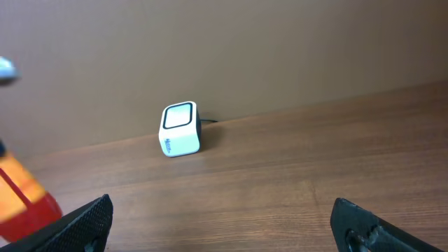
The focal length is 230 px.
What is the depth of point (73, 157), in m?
0.66
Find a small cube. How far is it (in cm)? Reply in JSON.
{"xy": [180, 129], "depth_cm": 50.8}
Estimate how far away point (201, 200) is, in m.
0.38
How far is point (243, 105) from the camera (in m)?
0.62
